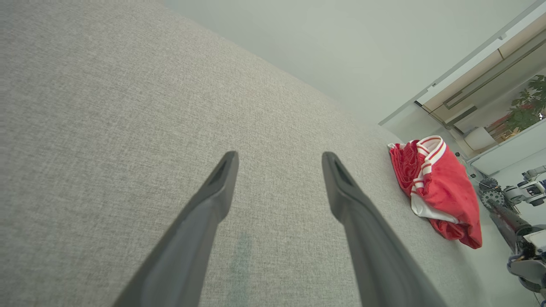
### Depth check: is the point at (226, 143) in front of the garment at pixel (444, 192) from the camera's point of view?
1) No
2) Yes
2)

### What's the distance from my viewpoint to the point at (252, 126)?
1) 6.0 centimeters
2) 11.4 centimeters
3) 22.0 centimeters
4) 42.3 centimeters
3)

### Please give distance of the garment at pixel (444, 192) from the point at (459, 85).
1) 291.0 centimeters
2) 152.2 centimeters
1)

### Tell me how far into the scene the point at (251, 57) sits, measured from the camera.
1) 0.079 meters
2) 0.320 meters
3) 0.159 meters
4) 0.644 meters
2)

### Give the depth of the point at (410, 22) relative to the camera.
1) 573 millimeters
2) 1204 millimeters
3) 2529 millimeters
1)

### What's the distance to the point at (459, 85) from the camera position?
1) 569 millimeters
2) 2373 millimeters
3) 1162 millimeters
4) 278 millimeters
2)

